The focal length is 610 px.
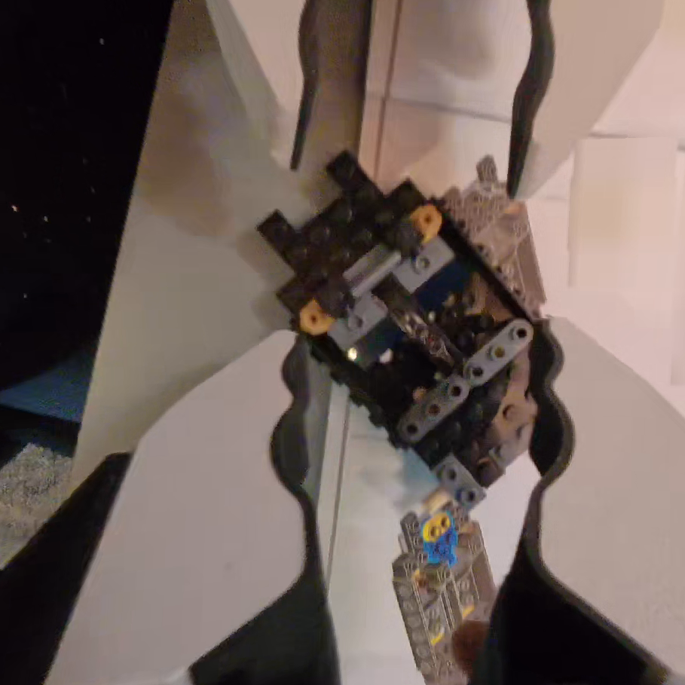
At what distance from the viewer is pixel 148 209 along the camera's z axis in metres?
0.18

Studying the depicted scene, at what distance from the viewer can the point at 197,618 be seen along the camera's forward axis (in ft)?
0.23

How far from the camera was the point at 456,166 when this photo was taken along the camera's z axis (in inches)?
6.80

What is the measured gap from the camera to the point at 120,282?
0.18 metres

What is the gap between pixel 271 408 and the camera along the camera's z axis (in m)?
0.10

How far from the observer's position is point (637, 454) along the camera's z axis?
84mm

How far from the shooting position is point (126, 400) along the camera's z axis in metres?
0.19

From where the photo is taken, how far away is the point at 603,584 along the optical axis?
6.6 cm

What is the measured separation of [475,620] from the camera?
0.587ft
